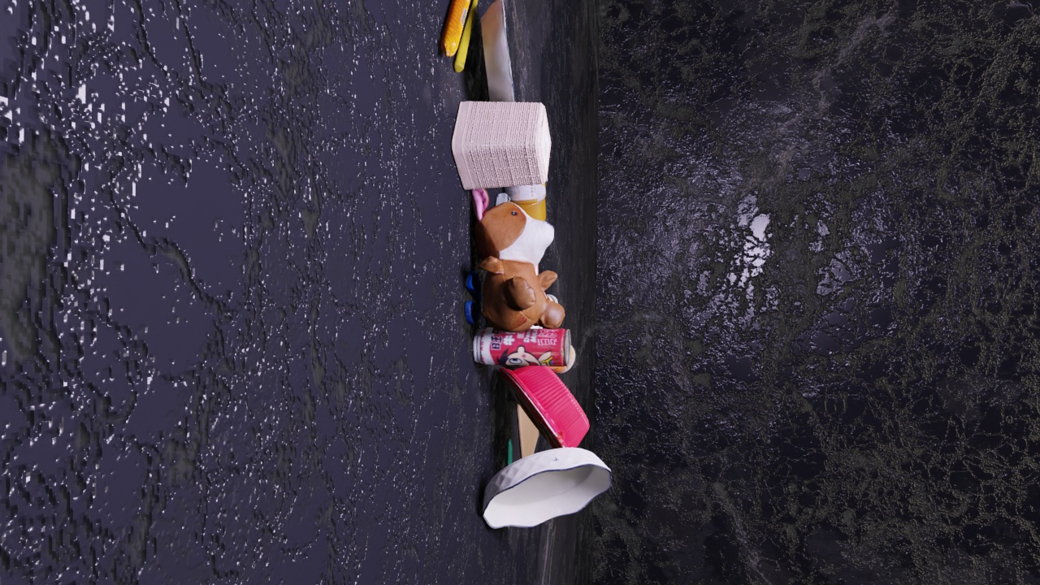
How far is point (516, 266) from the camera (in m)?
0.96
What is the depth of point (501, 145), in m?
0.92
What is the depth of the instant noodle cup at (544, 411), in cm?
119.1
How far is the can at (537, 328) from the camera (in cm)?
130.3
